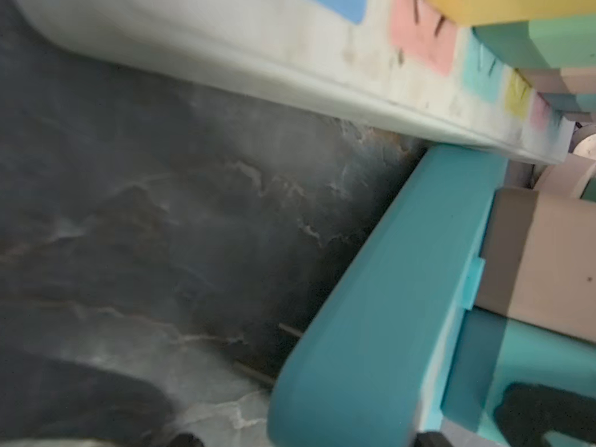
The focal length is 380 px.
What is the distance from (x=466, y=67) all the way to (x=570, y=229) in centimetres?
5.8

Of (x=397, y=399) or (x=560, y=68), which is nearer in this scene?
(x=397, y=399)

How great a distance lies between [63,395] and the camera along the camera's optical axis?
2.94 inches

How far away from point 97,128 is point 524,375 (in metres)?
0.135

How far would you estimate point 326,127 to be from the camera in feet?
0.380

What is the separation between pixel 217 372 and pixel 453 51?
0.100m

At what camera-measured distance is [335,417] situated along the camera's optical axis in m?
0.081

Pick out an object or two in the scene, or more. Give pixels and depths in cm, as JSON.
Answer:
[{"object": "teal plug", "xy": [526, 373], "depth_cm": 12.1}, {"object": "pink plug", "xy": [563, 265], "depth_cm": 11.9}, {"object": "triangular teal socket strip", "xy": [389, 300], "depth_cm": 9.9}]

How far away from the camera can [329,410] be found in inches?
3.20

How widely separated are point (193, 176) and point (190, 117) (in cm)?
1.2

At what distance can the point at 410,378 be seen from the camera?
0.085 meters

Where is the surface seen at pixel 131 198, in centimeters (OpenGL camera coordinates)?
(-3.3, 0.4, -7.6)

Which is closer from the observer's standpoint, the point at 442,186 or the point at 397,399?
the point at 397,399

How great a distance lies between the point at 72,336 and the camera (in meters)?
0.074

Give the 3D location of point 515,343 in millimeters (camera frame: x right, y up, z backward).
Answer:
(70, -36, -122)

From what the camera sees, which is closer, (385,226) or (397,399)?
(397,399)

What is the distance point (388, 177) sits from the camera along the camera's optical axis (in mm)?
148

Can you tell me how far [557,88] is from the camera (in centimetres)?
15.3
